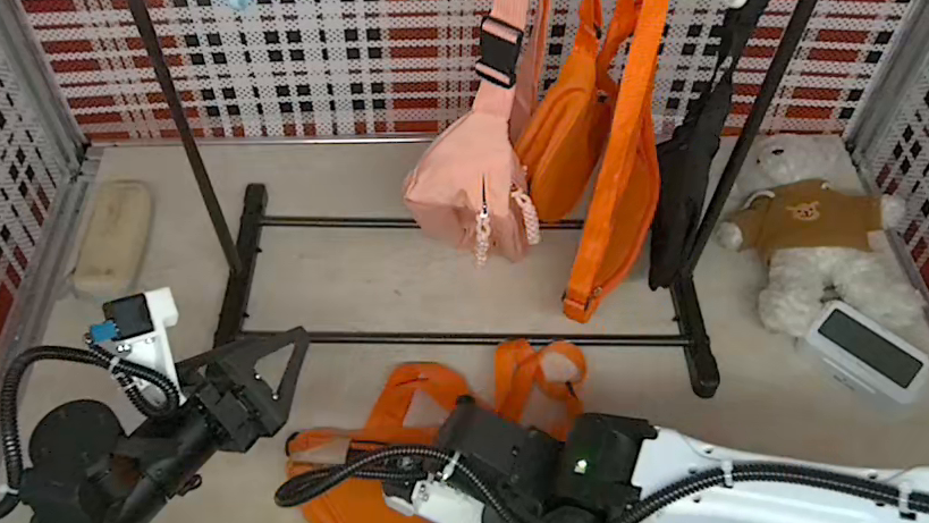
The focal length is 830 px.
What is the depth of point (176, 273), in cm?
108.3
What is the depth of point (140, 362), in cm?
63.2
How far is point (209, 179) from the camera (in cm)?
93.1
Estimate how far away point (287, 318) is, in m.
1.05
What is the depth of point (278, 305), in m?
1.06
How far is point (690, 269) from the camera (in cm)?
103.7
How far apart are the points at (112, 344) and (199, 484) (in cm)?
12.9
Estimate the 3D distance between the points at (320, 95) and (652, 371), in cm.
61.8
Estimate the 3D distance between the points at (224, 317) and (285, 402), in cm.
41.6
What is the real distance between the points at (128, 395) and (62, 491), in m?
0.12
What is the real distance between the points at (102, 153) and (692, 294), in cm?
86.5
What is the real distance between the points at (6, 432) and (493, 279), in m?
0.67
